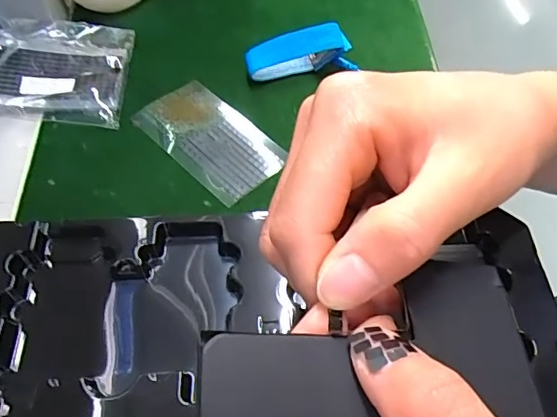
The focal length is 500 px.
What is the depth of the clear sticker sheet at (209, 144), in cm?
34.9
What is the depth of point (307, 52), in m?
0.363
